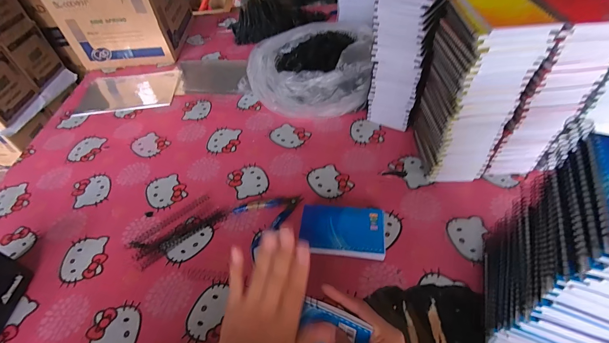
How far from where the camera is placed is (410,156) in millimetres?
617

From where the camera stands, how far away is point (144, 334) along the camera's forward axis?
16.83 inches

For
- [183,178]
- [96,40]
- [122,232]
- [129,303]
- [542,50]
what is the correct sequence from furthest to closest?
[96,40], [183,178], [122,232], [129,303], [542,50]

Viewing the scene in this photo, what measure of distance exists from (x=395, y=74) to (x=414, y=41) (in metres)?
0.08

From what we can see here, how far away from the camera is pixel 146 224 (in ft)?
1.80

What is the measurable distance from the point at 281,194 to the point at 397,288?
256 mm

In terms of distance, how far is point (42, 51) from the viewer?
1.98m

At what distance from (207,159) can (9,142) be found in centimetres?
183.3

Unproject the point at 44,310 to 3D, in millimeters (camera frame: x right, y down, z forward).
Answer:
(-391, 208, 459)

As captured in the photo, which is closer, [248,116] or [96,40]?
[248,116]

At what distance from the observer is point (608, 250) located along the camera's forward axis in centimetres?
21.0

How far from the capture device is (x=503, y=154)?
1.749 ft

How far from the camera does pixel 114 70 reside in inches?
38.23

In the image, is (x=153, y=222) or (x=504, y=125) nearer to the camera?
(x=504, y=125)

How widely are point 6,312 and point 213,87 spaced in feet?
3.40

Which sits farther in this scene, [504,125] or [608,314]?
[504,125]

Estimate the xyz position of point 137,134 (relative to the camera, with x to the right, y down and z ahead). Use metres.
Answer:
(-0.401, -0.089, 0.730)

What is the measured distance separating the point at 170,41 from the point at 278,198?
0.69m

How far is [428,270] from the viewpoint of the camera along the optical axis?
46.0cm

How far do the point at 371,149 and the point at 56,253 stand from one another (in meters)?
0.61

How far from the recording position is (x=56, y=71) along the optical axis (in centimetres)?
207.0

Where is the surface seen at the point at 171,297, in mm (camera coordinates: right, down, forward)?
(-201, 190, 460)

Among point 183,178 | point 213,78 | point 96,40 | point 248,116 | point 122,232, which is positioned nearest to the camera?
point 122,232
